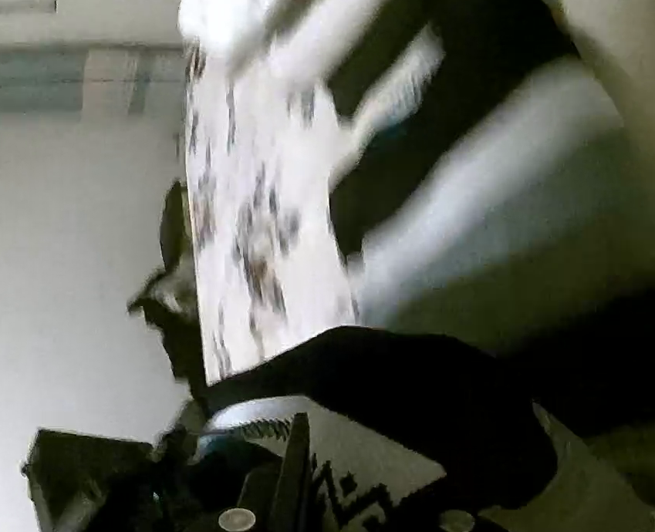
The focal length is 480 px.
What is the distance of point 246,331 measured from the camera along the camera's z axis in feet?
2.263

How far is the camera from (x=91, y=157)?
6.227 ft

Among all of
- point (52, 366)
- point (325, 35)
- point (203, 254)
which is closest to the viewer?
point (325, 35)

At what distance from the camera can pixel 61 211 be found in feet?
5.848

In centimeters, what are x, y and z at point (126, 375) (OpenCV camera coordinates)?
(-78.8, 41.3, 171.7)

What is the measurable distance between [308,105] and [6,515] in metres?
1.788

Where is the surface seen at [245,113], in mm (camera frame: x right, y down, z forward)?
(-126, -235, 702)

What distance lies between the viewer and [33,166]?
178.5 cm

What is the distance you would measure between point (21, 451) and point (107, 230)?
95.2 cm

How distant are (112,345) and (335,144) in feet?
5.223

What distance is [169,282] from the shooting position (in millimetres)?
1642

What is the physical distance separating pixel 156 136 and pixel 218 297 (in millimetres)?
1492

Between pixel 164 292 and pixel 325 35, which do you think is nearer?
pixel 325 35

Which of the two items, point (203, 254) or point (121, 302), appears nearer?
point (203, 254)

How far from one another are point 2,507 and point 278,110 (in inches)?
68.33

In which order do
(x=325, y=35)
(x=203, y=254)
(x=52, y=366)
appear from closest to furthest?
(x=325, y=35) → (x=203, y=254) → (x=52, y=366)

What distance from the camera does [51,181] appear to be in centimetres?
180.0

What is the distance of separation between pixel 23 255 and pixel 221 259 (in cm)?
135.9

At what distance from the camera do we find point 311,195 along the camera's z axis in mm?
494

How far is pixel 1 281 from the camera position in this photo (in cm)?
160.2

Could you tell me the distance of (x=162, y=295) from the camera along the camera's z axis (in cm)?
161.2

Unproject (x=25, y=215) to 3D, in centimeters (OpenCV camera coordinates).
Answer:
(-127.0, -24.0, 172.0)
